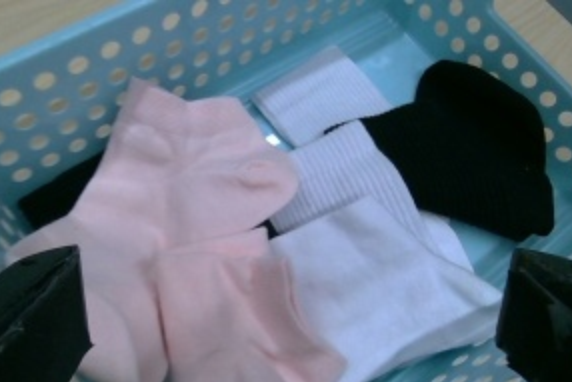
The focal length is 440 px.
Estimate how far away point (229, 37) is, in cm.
22.2
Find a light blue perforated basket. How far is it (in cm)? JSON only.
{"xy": [3, 125], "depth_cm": 18.0}
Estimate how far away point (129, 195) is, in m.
0.218
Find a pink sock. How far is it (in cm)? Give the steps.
Pixel: (257, 369)
Edge pixels: (170, 369), (329, 347)
Size in the image = sqrt((329 - 170)^2 + (369 - 347)^2) = 161 px
Actual size ≈ 6.7 cm
Distance from the camera = focal length * actual size / size in the image = 440 * 6.7 / 161 = 18.3 cm
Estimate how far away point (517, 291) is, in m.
0.084
